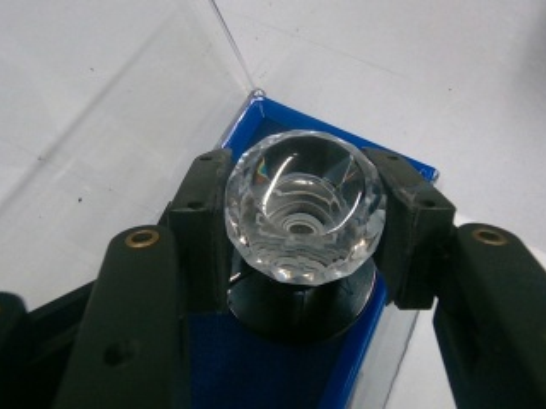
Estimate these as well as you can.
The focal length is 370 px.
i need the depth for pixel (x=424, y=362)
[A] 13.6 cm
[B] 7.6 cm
[A]

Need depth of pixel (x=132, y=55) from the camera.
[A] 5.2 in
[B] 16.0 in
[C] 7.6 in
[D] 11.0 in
[C]

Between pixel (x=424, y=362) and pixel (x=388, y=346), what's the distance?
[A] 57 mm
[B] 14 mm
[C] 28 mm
[B]

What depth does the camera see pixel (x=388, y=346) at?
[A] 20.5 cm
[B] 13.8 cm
[B]

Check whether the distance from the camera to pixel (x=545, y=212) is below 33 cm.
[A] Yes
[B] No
[A]

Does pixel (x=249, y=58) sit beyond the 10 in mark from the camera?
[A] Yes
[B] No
[B]

